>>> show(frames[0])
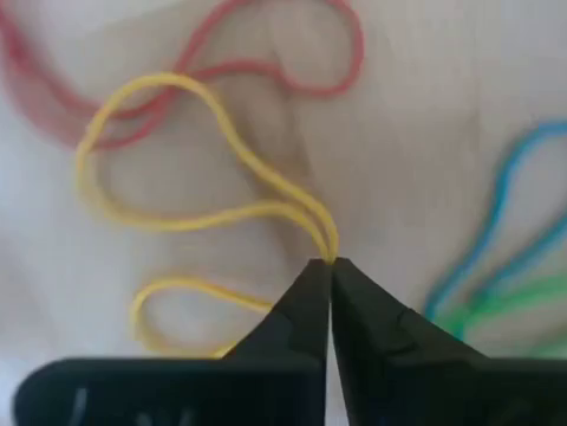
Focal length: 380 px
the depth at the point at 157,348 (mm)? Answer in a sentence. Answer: The point at 157,348 appears at a camera distance of 132 mm.
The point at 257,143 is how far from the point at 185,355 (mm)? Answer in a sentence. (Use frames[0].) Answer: The Euclidean distance from the point at 185,355 to the point at 257,143 measures 78 mm.
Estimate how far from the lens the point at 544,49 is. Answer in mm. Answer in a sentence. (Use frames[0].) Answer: The z-distance from the camera to the point at 544,49 is 94 mm.
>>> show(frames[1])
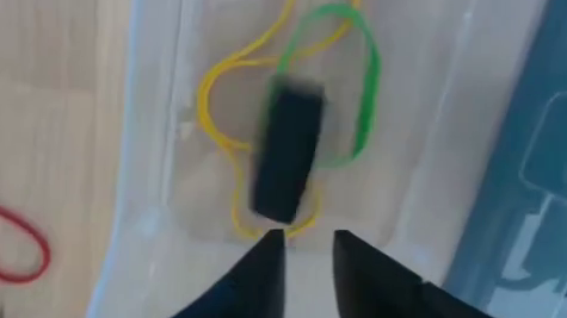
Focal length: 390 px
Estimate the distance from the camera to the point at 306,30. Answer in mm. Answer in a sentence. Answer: The camera is separated from the point at 306,30 by 160 mm.
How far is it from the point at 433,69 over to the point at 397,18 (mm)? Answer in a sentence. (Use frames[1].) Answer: A straight line from the point at 433,69 to the point at 397,18 would be 28 mm long.
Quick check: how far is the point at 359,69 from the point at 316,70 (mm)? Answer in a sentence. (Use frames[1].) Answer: The 3D distance between the point at 359,69 and the point at 316,70 comes to 19 mm.
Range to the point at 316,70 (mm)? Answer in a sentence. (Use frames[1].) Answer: The z-distance from the camera to the point at 316,70 is 166 mm.
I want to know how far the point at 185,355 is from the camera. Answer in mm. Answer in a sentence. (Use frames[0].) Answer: From the look of it, the point at 185,355 is 133 mm from the camera.
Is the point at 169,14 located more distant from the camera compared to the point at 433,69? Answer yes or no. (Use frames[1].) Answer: no
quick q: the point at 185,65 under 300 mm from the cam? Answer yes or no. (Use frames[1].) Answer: yes
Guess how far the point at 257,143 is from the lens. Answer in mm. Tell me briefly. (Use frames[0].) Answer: The camera depth at the point at 257,143 is 104 mm.
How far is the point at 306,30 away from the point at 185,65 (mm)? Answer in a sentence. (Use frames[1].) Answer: The segment joining the point at 306,30 and the point at 185,65 has a length of 51 mm.
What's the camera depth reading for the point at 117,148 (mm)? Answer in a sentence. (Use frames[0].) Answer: Measured from the camera, the point at 117,148 is 105 mm away.
